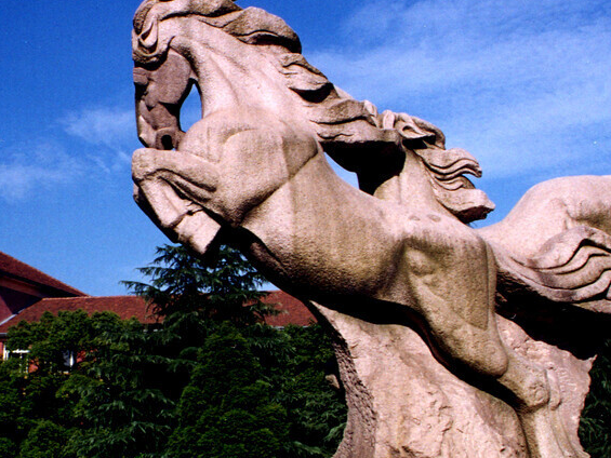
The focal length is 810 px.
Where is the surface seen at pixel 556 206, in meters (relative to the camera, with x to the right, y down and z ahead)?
(1.48, -0.14, 4.91)

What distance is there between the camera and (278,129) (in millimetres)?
4153

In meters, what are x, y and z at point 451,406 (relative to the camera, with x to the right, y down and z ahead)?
(0.75, 0.92, 4.34)

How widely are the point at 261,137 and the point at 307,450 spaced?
1419cm

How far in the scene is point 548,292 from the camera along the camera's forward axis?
4.58 m

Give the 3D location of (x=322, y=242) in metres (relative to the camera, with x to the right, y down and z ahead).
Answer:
(0.08, 0.06, 4.05)

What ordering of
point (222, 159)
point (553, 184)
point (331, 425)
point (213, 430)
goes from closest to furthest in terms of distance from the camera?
point (222, 159)
point (553, 184)
point (213, 430)
point (331, 425)

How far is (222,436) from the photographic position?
12351 mm

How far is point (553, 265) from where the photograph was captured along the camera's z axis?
4.62 metres

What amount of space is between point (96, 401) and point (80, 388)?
2362mm

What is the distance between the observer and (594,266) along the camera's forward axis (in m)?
4.71

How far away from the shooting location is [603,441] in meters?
15.2

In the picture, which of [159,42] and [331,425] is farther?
[331,425]

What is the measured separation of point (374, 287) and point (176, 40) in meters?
1.79

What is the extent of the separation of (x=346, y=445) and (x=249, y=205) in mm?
1516

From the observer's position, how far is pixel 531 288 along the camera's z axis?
179 inches

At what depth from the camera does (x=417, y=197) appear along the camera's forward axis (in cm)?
492

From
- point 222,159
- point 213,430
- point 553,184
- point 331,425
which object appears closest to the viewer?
point 222,159

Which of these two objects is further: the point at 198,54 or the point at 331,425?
the point at 331,425

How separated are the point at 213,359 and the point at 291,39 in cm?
858

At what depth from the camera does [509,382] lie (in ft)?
14.5

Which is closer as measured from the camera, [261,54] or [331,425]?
[261,54]

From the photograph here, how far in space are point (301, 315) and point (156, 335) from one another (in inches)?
518
